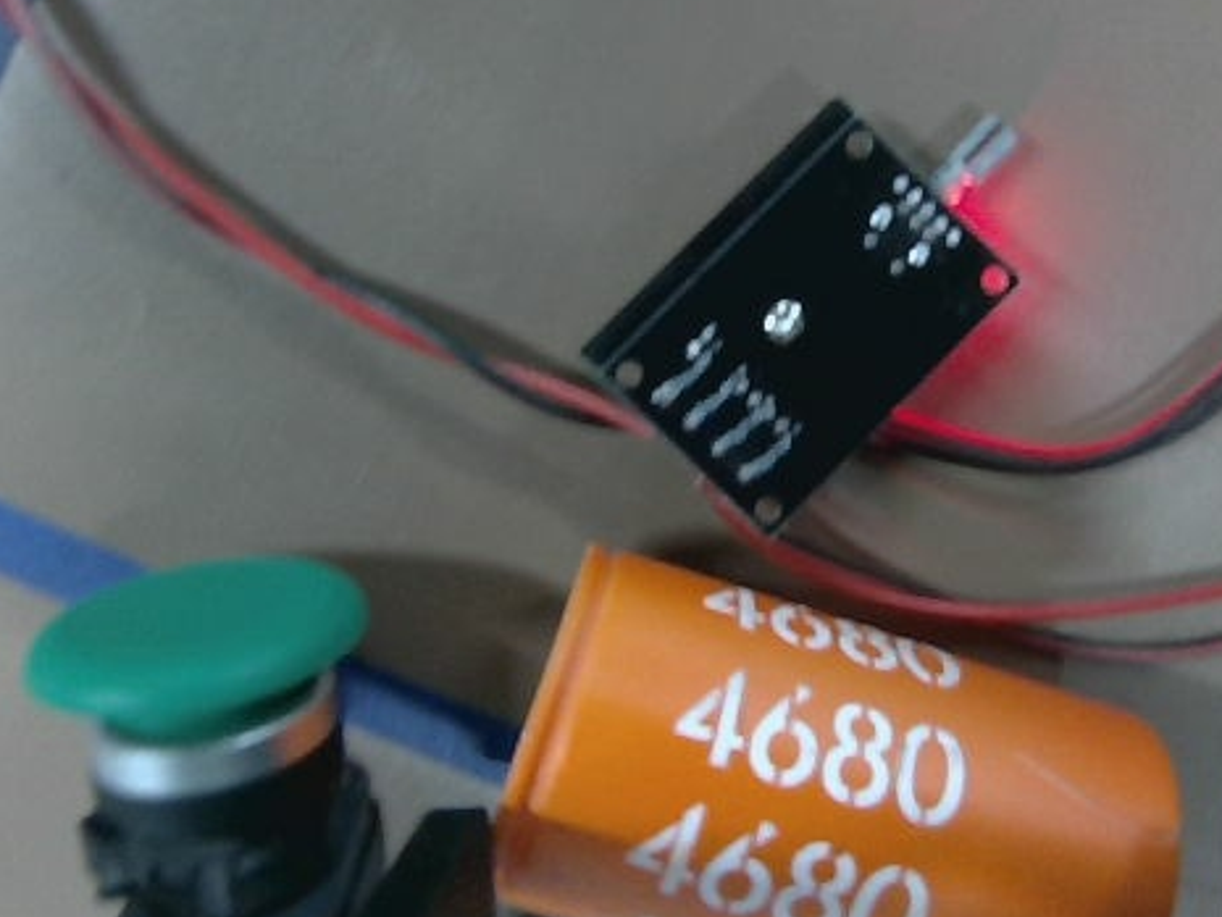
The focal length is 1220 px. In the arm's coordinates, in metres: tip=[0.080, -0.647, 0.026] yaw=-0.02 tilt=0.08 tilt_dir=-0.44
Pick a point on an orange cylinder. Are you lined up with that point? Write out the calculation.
Orange cylinder: at (776, 792)
Going straight down, the gripper lands at: (850, 818)
Gap right in the image ≈ -0.011 m
Gap up in the image ≈ 0.014 m
Image right, in the arm's axes = (cos(yaw), sin(yaw)) = (cos(-0.02), sin(-0.02)) = (1.000, -0.020)
Image up, in the arm's axes = (-sin(yaw), cos(yaw)) = (0.020, 1.000)
Move = gap right · image right + gap up · image up = -0.011 · (1.000, -0.020) + 0.014 · (0.020, 1.000) = (-0.011, 0.014) m
New position = tip + move = (0.080, -0.647) + (-0.011, 0.014) = (0.069, -0.633) m
Length of the move = √((-0.011)² + 0.014²) = 0.018 m
Lined up (within 0.02 m)? 0.018 < 0.02, so yes
